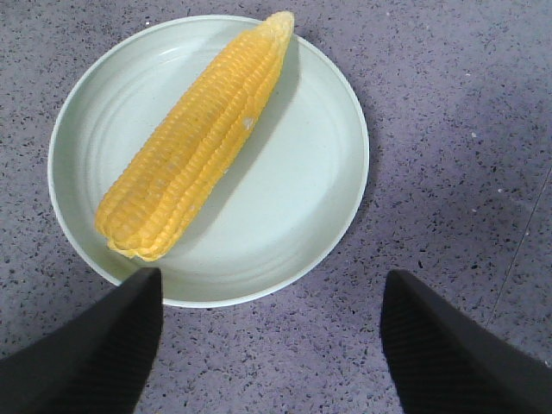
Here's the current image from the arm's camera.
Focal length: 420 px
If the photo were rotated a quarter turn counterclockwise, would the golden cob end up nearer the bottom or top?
bottom

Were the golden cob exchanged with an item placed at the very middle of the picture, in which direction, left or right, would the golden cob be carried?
right

